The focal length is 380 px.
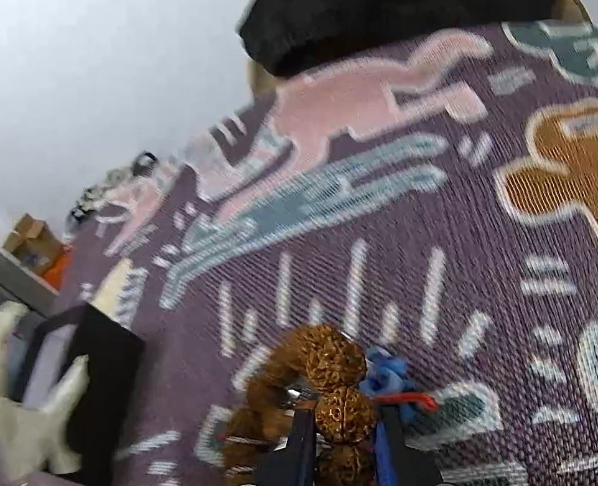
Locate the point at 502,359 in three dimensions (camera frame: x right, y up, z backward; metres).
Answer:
(0.080, -0.043, -0.131)

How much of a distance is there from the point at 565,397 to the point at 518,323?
3.8cm

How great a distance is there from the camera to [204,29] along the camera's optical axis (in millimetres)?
1397

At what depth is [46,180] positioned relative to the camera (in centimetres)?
190.0

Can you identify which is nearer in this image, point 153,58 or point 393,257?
point 393,257

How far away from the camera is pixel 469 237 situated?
181mm

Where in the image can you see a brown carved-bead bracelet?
(317, 359)

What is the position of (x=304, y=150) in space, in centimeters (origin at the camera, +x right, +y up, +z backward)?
(0.4, 8.1, -32.6)

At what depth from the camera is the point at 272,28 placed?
1.609ft

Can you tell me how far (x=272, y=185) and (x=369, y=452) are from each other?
240mm

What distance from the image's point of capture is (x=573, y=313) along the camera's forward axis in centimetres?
12.6

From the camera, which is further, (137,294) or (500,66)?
(137,294)

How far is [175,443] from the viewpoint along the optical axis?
187mm

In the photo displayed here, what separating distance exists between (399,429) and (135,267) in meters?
0.325

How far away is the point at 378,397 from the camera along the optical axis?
0.410ft

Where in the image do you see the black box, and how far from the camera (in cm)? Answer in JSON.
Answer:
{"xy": [105, 393], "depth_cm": 21.9}

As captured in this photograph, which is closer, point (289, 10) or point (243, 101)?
point (289, 10)

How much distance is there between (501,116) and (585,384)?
0.639 ft

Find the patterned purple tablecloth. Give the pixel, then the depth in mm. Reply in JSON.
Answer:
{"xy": [522, 331], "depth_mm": 134}

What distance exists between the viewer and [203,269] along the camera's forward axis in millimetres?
282
